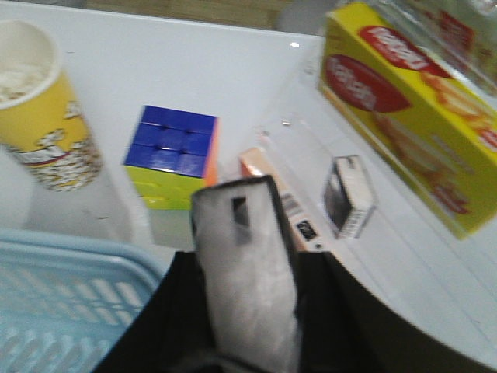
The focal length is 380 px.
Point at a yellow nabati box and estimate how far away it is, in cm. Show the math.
Location: (411, 102)
Opposite edges: (375, 149), (453, 77)
Size in pixels = √((453 - 375)² + (149 - 77)²) = 106 px
Physical size ≈ 9.0 cm
Distance from the camera = focal length × physical size / size in pixels = 380 × 9.0 / 106 = 32.3 cm
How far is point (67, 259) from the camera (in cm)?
26.4
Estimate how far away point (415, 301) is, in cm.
44.0
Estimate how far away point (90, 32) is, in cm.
65.8
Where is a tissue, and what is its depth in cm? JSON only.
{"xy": [242, 225], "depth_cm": 10.1}
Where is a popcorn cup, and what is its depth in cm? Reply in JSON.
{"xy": [39, 109], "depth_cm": 35.8}
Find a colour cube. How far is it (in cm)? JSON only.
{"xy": [175, 155], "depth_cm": 41.6}
